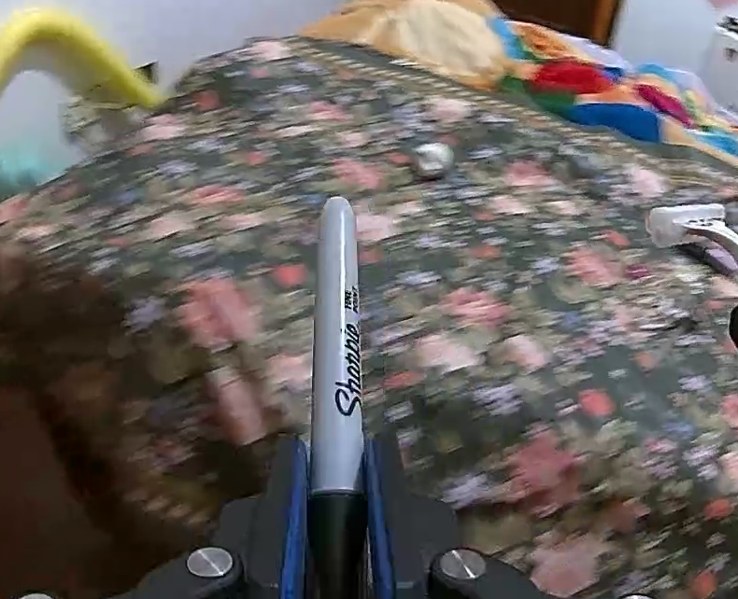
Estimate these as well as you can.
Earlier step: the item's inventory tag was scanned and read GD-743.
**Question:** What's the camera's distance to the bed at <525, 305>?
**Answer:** 48.4 cm

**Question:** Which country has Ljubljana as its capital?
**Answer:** Ljubljana is the capital of Slovenia.

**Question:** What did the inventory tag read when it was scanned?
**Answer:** It read GD-743.

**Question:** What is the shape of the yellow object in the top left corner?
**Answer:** It is a curved, tube-like arch.

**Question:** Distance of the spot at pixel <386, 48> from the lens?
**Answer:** 80.3 cm

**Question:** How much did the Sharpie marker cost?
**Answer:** The photo can't show what the marker cost.

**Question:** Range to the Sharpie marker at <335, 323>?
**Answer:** 14.0 cm

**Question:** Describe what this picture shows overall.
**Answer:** A gripper with blue-lined jaws holds a gray Sharpie marker upright in the view, over a dark cloth with a floral pattern. A small silvery-white object and a white item with a handle lie on the cloth. Brightly colored fabric is bunched up at the back, and a curved yellow object is at the top left.

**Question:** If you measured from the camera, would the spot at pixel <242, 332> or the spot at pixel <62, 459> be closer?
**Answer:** the spot at pixel <242, 332>

